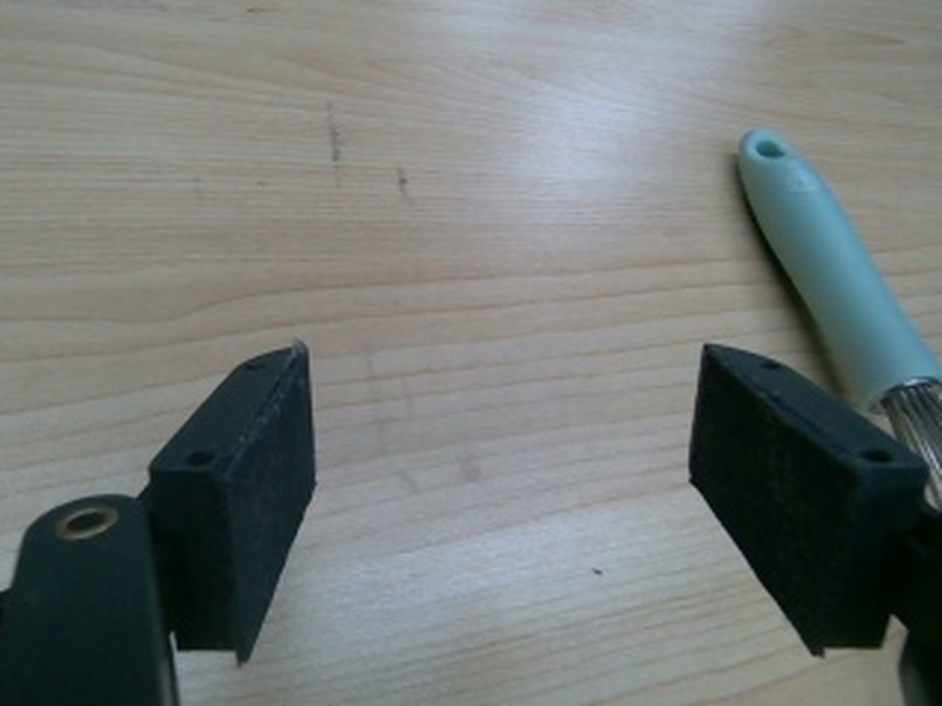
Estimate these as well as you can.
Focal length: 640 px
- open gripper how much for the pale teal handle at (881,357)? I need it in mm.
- 23 mm or so.
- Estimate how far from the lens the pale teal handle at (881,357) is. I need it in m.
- Maybe 0.181 m.
